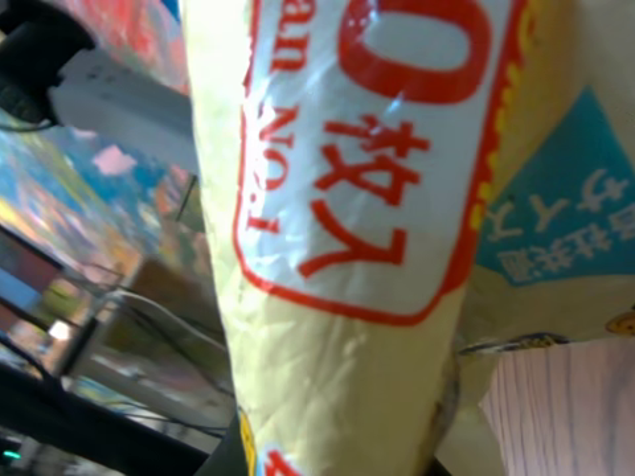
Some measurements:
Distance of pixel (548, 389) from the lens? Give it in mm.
~277 millimetres
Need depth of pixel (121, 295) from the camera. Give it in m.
~1.491 metres
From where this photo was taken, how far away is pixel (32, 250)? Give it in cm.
~152.7 centimetres
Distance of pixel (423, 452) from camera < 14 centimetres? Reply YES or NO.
YES
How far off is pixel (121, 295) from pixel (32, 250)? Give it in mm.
~386 millimetres
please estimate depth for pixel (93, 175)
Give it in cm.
~140.1 centimetres
